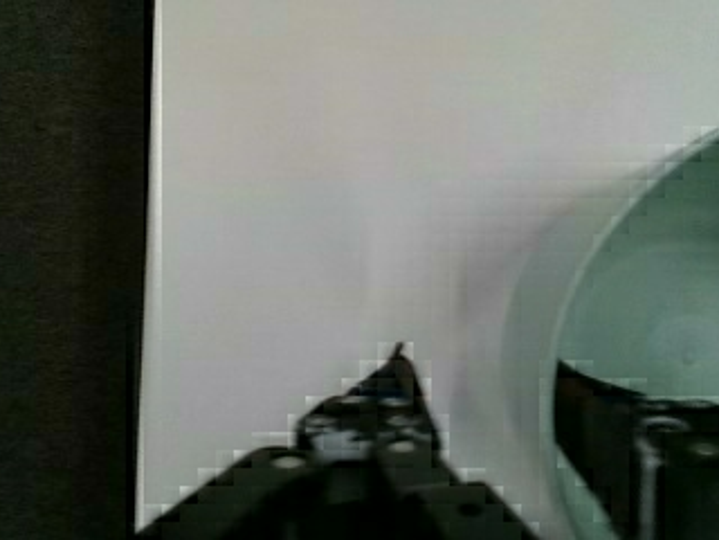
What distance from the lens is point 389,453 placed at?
110 millimetres

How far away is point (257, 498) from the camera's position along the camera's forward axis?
97 mm

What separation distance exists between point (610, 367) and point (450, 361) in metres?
0.05

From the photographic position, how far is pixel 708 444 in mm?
116

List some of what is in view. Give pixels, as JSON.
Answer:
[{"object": "mug", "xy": [686, 327]}]

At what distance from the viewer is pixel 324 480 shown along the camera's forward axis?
10.9 cm

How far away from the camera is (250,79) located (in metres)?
0.18

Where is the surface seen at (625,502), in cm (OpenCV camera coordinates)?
(4.9, 4.3, 12.9)

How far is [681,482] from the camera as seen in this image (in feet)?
0.36

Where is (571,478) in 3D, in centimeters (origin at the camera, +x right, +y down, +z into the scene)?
(5.3, 5.2, 17.5)

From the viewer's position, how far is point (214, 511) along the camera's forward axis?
0.305ft

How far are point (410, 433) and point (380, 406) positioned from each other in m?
0.02

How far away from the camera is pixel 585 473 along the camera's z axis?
0.493 feet

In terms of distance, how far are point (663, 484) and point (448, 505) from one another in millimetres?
49

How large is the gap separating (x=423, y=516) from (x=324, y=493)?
0.03m
